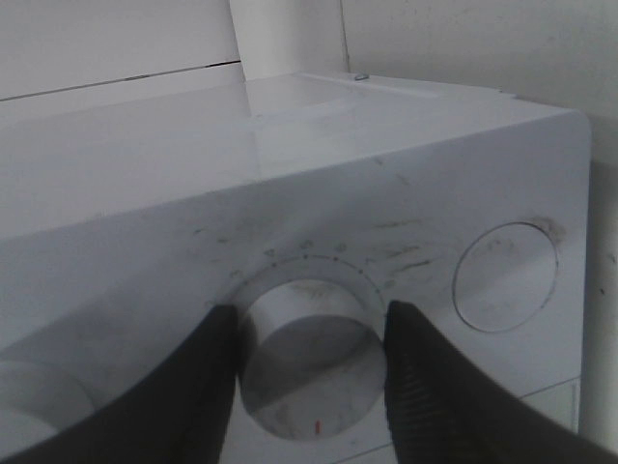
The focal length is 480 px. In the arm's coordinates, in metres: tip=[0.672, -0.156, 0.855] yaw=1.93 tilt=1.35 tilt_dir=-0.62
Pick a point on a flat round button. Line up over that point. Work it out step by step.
Flat round button: pixel (505, 277)
Going straight down, the gripper lands at: (309, 339)
Error right in the picture ≈ -0.007 m, ignoring height (the point only appears right of the landing spot because of the viewpoint)
Error up in the picture ≈ -0.010 m, ignoring height (the point only appears above the landing spot because of the viewpoint)
Picture right, in the arm's axes = (cos(yaw), sin(yaw)) = (cos(1.93), sin(1.93)) = (-0.352, 0.936)
Picture up, in the arm's axes = (-sin(yaw), cos(yaw)) = (-0.936, -0.352)
Move = error right · picture right + error up · picture up = -0.007 · (-0.352, 0.936) + (-0.010) · (-0.936, -0.352) = (0.012, -0.003) m
New position = tip + move = (0.672, -0.156) + (0.012, -0.003) = (0.684, -0.159) m
Distance to move = √(0.012² + (-0.003)²) = 0.012 m
Already lined up (within 0.02 m)? 0.012 < 0.02, so yes
